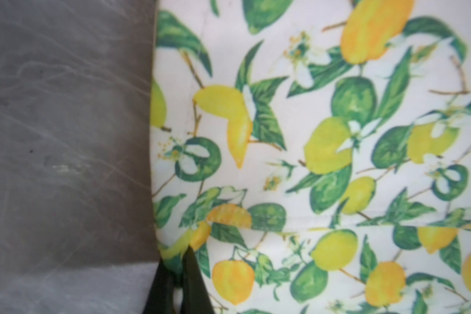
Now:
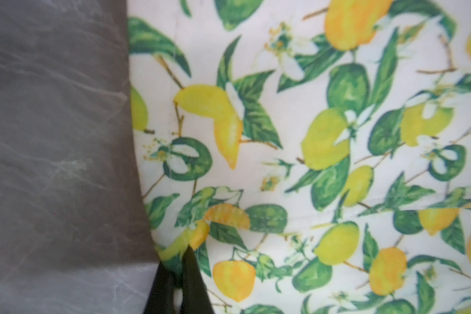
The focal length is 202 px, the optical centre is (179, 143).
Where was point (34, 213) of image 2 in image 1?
[84, 211]
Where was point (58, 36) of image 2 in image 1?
[128, 46]
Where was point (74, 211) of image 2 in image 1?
[122, 212]
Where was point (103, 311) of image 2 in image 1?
[137, 310]
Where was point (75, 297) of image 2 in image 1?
[113, 295]
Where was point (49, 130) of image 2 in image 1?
[108, 132]
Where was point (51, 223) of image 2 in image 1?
[100, 222]
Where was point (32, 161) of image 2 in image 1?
[89, 161]
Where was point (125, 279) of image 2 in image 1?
hidden
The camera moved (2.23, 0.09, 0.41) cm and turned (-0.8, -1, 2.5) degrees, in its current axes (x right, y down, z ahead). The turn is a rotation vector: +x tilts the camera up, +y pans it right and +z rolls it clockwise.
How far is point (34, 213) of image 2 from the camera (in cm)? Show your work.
Same point in image 1: (84, 211)
Lens distortion: small, but non-square pixels can throw off triangulation
Estimated depth ≈ 8.4 cm
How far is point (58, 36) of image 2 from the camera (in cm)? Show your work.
Same point in image 1: (128, 46)
Lens distortion: small, but non-square pixels can throw off triangulation
Estimated depth ≈ 6.8 cm
